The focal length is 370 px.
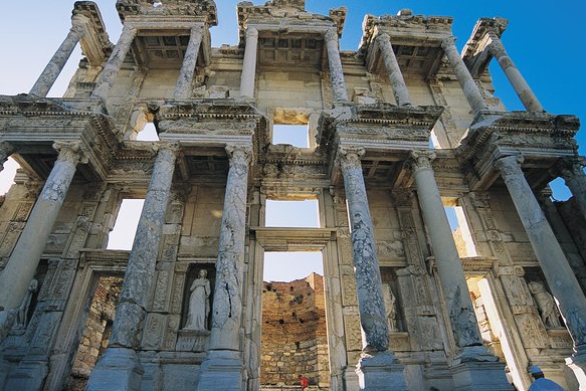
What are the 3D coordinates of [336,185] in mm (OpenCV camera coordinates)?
(1431, -334, 12337)

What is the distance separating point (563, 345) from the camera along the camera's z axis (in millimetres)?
10195

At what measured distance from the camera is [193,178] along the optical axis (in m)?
12.7

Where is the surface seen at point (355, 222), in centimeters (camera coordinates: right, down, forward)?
(158, 69, 945)

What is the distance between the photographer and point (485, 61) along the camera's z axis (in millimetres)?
15732

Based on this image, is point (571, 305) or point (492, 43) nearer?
point (571, 305)

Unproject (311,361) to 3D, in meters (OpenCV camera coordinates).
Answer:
(0.82, 7.55, 16.91)

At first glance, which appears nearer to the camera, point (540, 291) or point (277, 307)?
point (540, 291)

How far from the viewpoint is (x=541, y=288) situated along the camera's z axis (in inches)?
433

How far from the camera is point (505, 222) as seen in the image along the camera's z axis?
40.4 feet

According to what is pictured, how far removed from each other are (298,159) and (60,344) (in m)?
8.69

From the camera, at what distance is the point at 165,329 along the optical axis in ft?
33.2

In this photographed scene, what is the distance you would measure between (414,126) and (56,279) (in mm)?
11399

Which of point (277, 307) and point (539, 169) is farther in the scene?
point (277, 307)

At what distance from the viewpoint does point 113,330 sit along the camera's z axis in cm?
781

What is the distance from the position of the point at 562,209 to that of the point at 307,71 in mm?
10923

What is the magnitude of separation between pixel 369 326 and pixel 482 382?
2.39 m

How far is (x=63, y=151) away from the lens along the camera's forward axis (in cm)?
1030

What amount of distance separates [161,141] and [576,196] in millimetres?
12102

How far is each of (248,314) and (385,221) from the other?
5307 mm

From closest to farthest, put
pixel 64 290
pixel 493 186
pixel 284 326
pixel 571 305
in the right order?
pixel 571 305 < pixel 64 290 < pixel 493 186 < pixel 284 326

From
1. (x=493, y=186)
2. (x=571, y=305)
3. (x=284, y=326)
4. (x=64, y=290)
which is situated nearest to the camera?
(x=571, y=305)

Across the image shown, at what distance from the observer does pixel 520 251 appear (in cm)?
1174
